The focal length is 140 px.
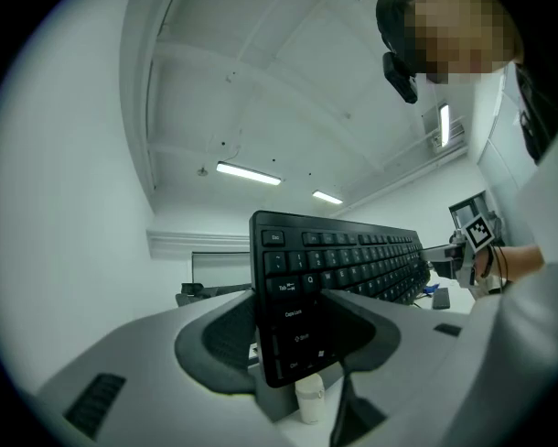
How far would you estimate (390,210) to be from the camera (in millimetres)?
3332

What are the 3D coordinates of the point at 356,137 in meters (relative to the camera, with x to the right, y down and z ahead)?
(1.613, -1.815, 2.422)

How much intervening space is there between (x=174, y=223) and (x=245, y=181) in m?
1.81

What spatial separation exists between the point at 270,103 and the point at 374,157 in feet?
9.37

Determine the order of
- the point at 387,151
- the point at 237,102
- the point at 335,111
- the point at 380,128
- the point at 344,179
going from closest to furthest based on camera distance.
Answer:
the point at 237,102
the point at 335,111
the point at 380,128
the point at 387,151
the point at 344,179

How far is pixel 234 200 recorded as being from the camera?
343.5cm

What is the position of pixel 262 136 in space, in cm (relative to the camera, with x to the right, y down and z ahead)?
(-29.5, -157.7, 226.2)

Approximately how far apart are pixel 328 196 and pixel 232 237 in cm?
251.8

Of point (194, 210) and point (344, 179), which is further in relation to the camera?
point (344, 179)

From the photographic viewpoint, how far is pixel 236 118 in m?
1.87

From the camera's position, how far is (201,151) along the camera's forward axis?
2.17 m

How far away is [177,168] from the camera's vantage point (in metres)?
2.39

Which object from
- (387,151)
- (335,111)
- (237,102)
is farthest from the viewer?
(387,151)

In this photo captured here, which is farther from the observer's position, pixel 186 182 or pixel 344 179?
pixel 344 179

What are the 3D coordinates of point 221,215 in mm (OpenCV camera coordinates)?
(-1333, -183, 3111)

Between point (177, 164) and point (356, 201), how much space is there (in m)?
4.80

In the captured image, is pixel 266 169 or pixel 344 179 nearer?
pixel 266 169

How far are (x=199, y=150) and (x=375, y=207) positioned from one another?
469.1cm

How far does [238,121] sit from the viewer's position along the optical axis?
1.92 m

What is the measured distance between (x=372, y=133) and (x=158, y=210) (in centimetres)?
479.0

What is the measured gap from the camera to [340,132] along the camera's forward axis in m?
2.16

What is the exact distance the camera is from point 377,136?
236.2 cm

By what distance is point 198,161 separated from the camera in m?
2.39
